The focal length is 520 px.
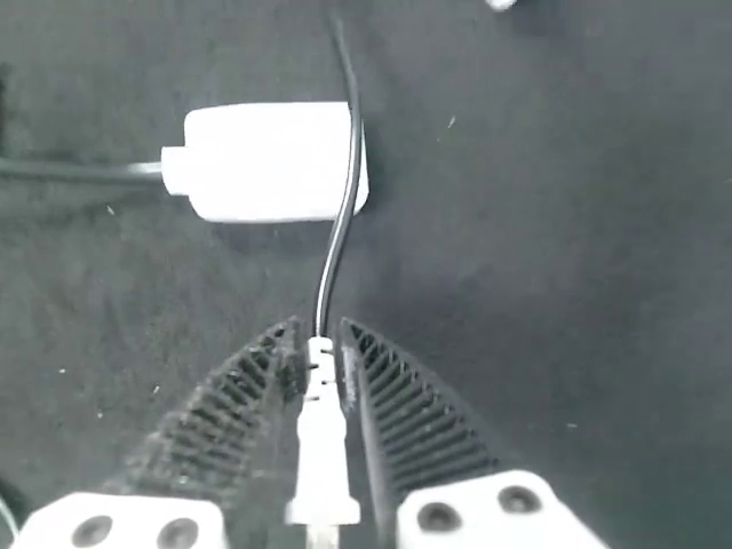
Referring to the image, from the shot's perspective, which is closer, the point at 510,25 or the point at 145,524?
the point at 145,524

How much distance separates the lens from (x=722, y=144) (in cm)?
18.0

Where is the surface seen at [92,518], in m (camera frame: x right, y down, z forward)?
(-0.037, 0.035, 0.072)

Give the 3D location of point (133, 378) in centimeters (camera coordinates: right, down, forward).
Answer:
(-6.8, 3.3, 15.6)

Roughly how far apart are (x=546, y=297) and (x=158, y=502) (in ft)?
0.442

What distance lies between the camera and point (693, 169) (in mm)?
178

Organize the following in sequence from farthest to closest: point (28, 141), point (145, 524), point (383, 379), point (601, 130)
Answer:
point (601, 130) → point (28, 141) → point (383, 379) → point (145, 524)

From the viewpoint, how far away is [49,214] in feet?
0.504

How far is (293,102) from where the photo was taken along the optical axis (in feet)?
0.532

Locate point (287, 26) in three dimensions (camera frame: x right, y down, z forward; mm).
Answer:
(-22, -75, 163)

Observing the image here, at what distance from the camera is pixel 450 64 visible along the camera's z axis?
0.169 meters

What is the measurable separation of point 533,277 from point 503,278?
0.010 metres

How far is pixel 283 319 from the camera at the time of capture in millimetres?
162

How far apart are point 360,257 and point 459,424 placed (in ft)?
0.263

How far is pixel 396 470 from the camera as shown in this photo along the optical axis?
0.086m

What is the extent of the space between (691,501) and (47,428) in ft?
0.688

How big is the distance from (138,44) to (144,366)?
9.7cm

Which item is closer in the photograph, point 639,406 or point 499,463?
point 499,463

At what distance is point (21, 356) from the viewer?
153 millimetres

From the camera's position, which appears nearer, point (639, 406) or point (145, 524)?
point (145, 524)

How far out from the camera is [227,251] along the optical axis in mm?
160

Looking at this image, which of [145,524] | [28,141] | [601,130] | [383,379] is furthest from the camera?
[601,130]

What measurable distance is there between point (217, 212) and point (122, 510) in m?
0.085
